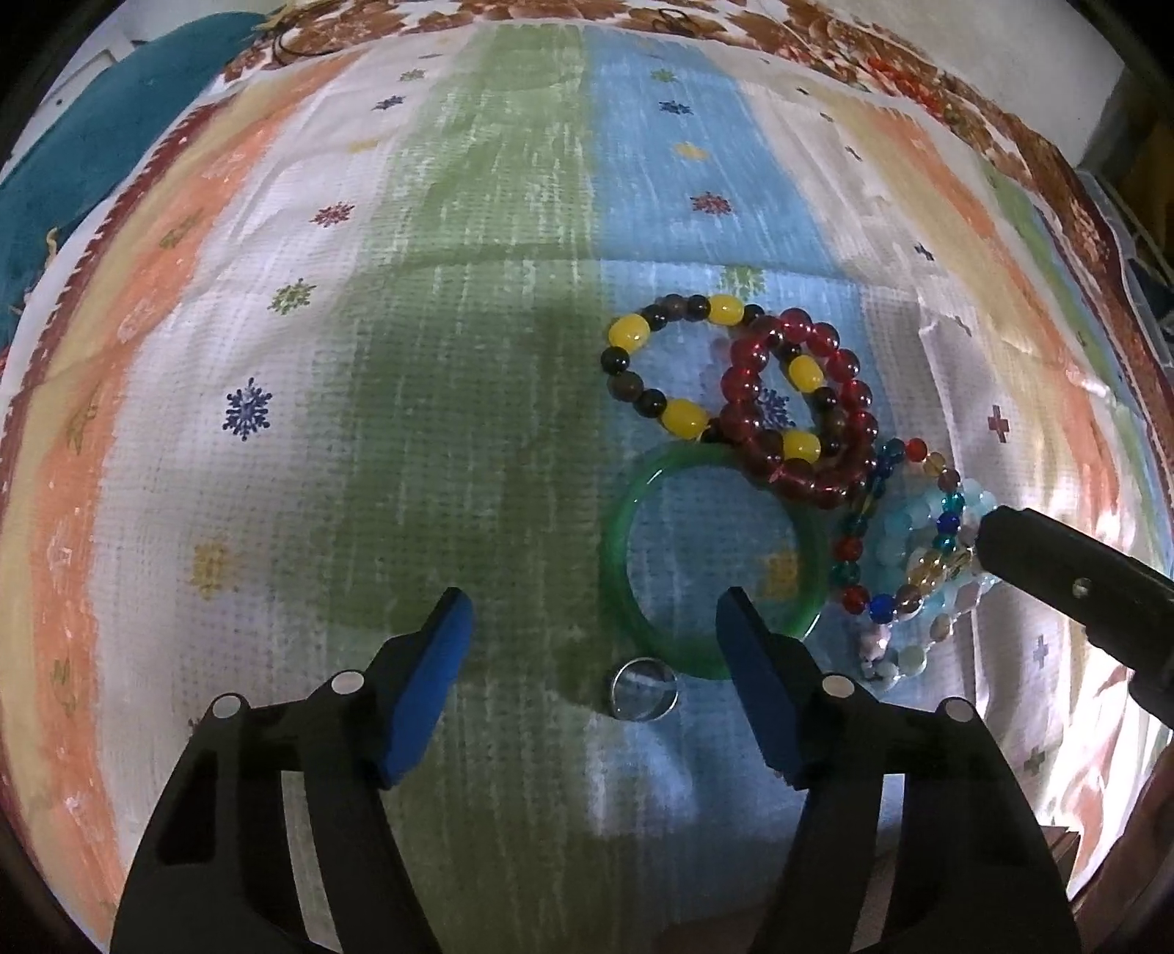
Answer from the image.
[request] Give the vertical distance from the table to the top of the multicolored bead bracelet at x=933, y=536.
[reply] 0.9 inches
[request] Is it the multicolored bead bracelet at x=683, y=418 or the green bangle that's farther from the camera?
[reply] The multicolored bead bracelet
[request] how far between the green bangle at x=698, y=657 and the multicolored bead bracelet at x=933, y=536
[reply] 4.1 inches
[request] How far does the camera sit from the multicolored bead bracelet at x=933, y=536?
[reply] 5.3 inches
